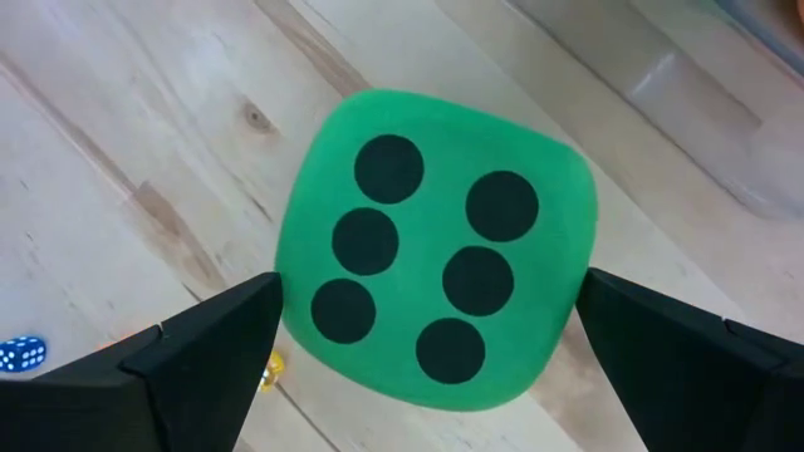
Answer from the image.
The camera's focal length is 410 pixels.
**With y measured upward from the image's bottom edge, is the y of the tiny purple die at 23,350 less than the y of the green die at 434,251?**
yes

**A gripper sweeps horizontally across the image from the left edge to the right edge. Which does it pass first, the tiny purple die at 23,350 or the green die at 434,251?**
the tiny purple die

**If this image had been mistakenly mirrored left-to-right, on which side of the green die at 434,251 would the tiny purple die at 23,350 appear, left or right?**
right

